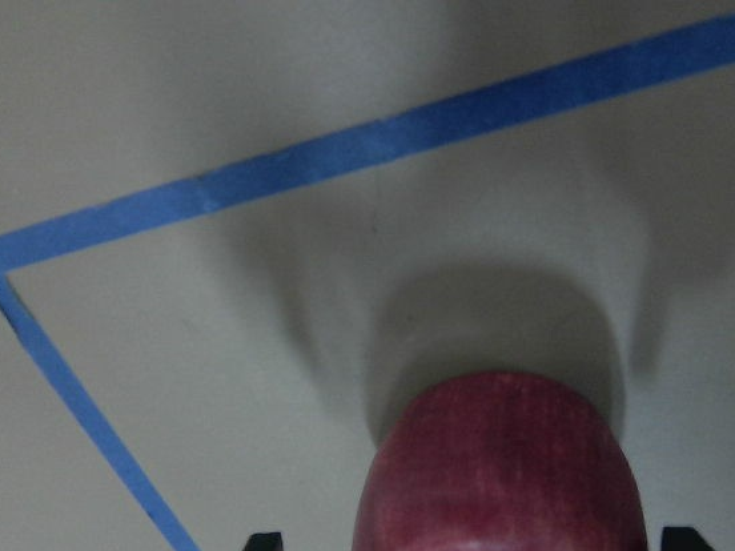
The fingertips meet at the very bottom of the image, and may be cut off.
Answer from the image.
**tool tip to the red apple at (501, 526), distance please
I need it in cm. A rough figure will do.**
About 4 cm.

